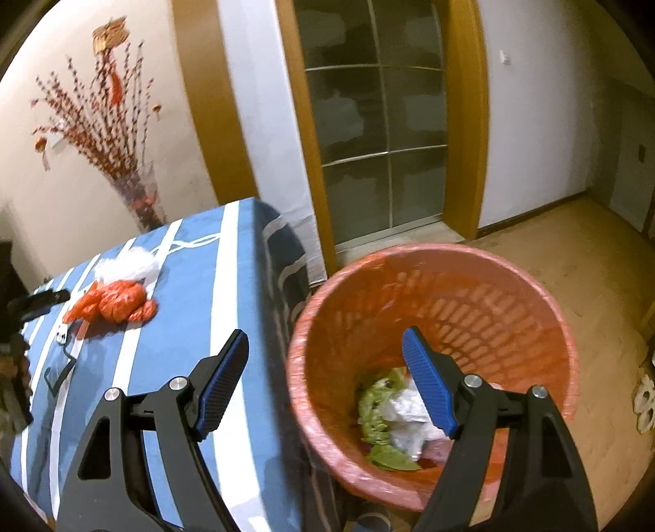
the surface at (189, 262) depth (from camera) ... 0.333 metres
the surface at (297, 418) z distance from camera ... 0.161 metres
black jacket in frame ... no
the crumpled red plastic bag depth ... 0.223 metres
